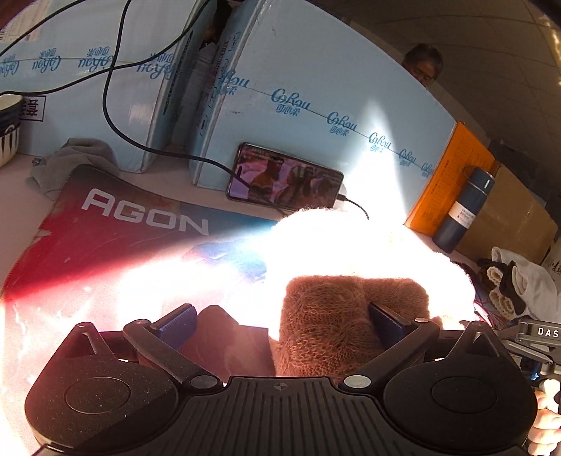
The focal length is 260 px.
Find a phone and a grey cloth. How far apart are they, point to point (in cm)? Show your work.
Phone: pixel (295, 184), depth ≈ 34.6 cm
Grey cloth: pixel (74, 148), depth ≈ 22.1 cm
Difference in the image plane ≈ 26.2 cm
Depth difference = 34.6 − 22.1 = 12.5 cm
Straight-line distance = √(difference in the image plane² + depth difference²) = √(26.2² + 12.5²) = 29.0 cm
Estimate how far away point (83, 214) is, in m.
0.181
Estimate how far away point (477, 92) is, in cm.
274.0
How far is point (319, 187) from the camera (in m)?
0.363
